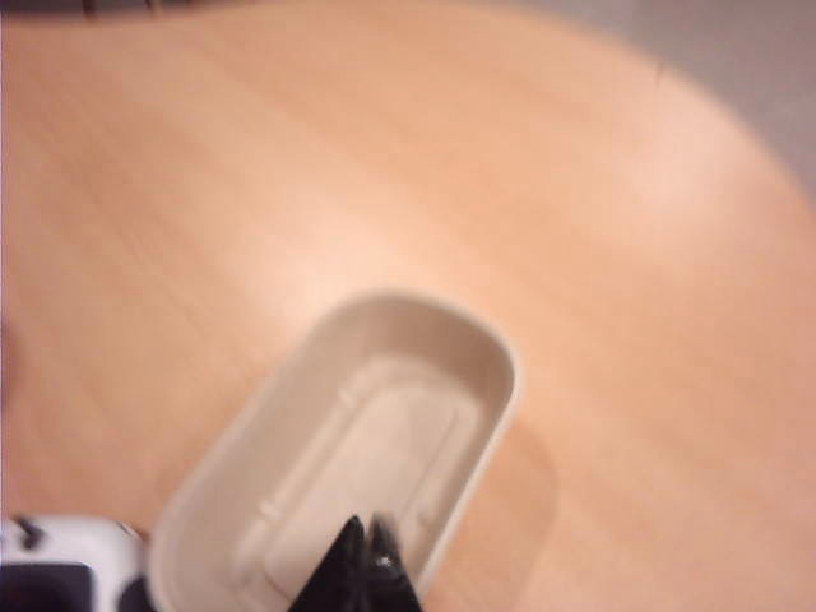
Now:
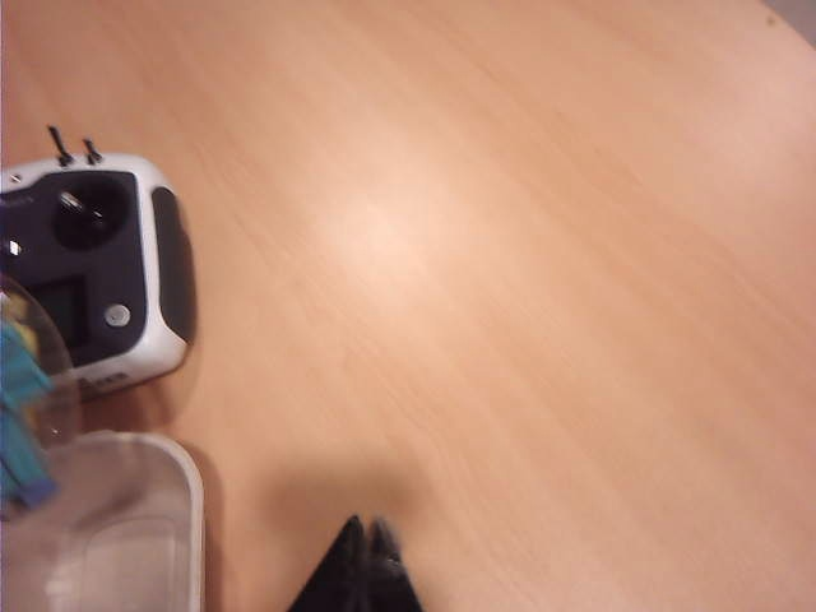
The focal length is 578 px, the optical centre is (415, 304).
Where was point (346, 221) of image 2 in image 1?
[280, 282]
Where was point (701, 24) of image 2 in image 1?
[596, 76]
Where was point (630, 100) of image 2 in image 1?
[541, 146]
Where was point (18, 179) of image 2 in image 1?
out of view
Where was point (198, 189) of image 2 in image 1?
[124, 268]
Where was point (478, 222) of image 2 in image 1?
[413, 270]
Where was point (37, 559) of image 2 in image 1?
out of view
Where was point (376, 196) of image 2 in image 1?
[309, 256]
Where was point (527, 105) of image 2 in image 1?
[446, 159]
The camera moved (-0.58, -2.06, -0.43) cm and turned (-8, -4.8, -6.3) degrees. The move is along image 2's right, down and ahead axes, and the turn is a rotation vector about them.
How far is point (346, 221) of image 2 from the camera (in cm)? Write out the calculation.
Match in image 1: (280, 282)
Lens distortion: small
Corrected for the turn = (280, 282) rotated by (8, 4.8, 6.3) degrees = (336, 189)
Disparity in y = 189 - 221 = -32 px
Pixels from centre = 189 - 304 = -115 px
Depth = (focal length × move down - pixels from centre × move ahead) / disparity = (578 × (-2.06) - (-115) × (-0.43)) / (-32) = (-1190.68 - 49.45) / (-32) = -1240.13 / (-32) = 38.8 cm
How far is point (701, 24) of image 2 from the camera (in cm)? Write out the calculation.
Match in image 1: (596, 76)
Lens distortion: small
Corrected for the turn = (596, 76) rotated by (8, 4.8, 6.3) degrees = (697, -6)
Disparity in y = -6 - 24 = -30 px
Pixels from centre = -6 - 304 = -310 px
Depth = (focal length × move down - pixels from centre × move ahead) / disparity = (578 × (-2.06) - (-310) × (-0.43)) / (-30) = (-1190.68 - 133.3) / (-30) = -1323.98 / (-30) = 44.1 cm
